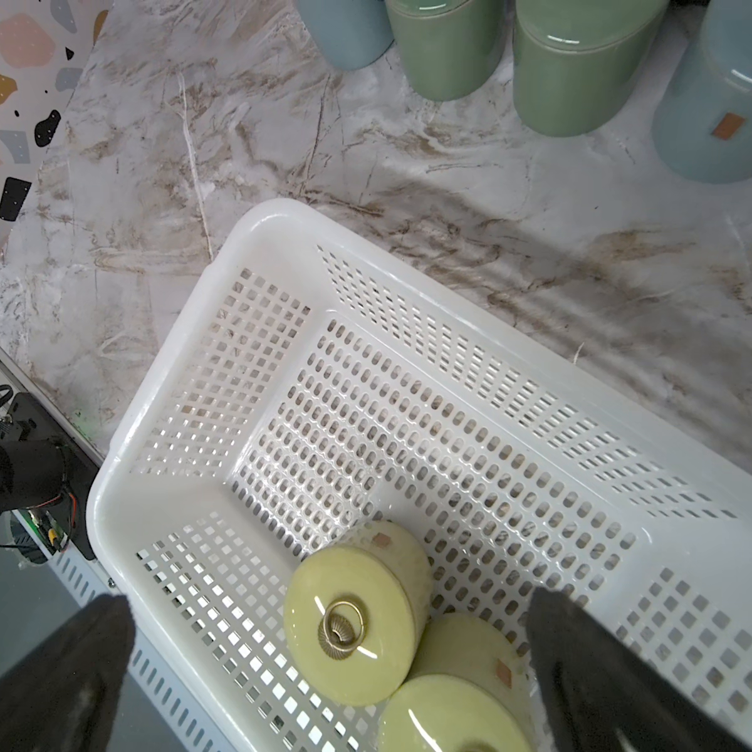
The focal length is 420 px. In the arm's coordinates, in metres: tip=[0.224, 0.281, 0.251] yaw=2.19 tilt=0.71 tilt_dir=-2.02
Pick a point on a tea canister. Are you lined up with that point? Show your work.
Tea canister: at (355, 606)
Where the gripper would land if it went straight down: (457, 495)
Error right in the image ≈ -0.044 m
Error up in the image ≈ -0.047 m
Image right, in the arm's axes = (cos(yaw), sin(yaw)) = (cos(2.19), sin(2.19)) = (-0.580, 0.814)
Image up, in the arm's axes = (-sin(yaw), cos(yaw)) = (-0.814, -0.580)
Move = error right × image right + error up × image up = -0.044 × (-0.580, 0.814) + (-0.047) × (-0.814, -0.580) = (0.064, -0.009) m
Target = tip + move = (0.224, 0.281) + (0.064, -0.009) = (0.288, 0.272) m
Distance to move = √(0.064² + (-0.009)²) = 0.065 m
Lined up (within 0.02 m)? 0.065 ≥ 0.02, so no
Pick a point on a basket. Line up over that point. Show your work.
Basket: at (338, 398)
Where the gripper would land if it went straight down: (457, 495)
Error right in the image ≈ -0.092 m
Error up in the image ≈ 0.069 m
Image right, in the arm's axes = (cos(yaw), sin(yaw)) = (cos(2.19), sin(2.19)) = (-0.580, 0.814)
Image up, in the arm's axes = (-sin(yaw), cos(yaw)) = (-0.814, -0.580)
Move = error right × image right + error up × image up = -0.092 × (-0.580, 0.814) + 0.069 × (-0.814, -0.580) = (-0.003, -0.115) m
Target = tip + move = (0.224, 0.281) + (-0.003, -0.115) = (0.221, 0.166) m
Distance to move = √((-0.003)² + (-0.115)²) = 0.115 m
Lined up before moving (within 0.02 m)? 0.115 ≥ 0.02, so no
